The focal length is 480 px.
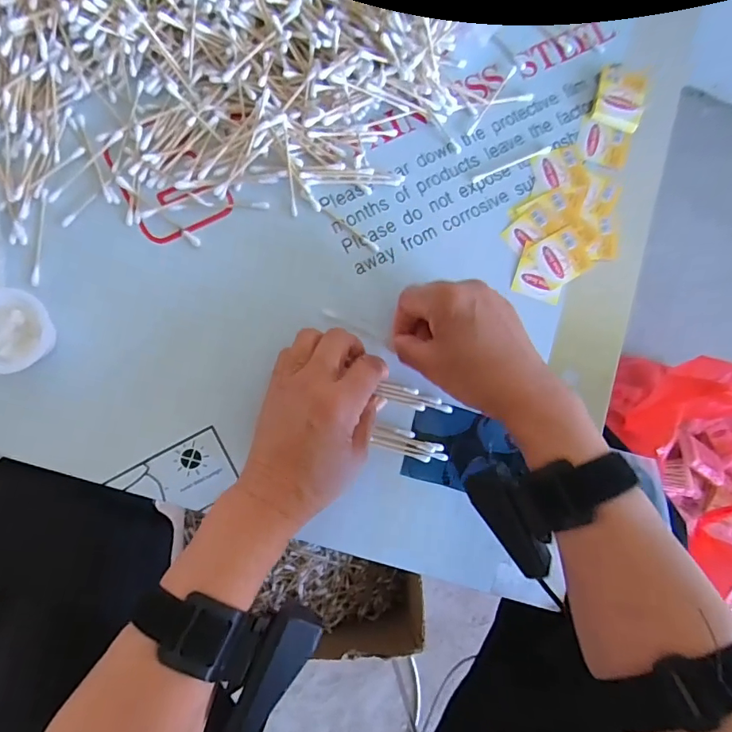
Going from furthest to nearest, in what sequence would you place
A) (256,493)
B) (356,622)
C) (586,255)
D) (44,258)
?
(356,622) > (586,255) > (44,258) > (256,493)

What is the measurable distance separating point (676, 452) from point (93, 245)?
2.605 ft

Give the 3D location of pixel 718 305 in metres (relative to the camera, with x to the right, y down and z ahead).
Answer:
(0.787, -0.135, 1.077)

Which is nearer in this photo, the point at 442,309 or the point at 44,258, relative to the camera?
the point at 442,309

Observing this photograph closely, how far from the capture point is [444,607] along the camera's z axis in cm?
77.9

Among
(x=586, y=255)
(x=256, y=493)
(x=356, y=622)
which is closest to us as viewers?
(x=256, y=493)

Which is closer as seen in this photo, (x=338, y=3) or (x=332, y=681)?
(x=338, y=3)

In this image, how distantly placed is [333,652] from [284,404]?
18.62 inches

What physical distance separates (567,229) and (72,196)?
1.240 feet

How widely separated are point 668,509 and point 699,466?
42.9 centimetres

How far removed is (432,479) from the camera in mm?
365

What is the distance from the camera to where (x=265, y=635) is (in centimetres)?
27.4

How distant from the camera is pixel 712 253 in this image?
1099 millimetres

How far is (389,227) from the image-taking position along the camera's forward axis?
379 mm

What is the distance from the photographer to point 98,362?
1.166 ft

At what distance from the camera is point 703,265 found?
1.108 metres

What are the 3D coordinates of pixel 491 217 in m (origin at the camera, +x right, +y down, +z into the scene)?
(0.101, -0.120, 0.389)

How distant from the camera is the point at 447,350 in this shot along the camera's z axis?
0.302 meters

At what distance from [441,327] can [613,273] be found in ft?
0.601

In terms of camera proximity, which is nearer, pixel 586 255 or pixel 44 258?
pixel 44 258

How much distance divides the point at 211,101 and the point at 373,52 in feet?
0.413

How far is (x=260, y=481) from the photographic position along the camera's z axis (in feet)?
0.959

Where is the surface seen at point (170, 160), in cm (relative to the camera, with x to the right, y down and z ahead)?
(-14.5, -15.2, 35.7)
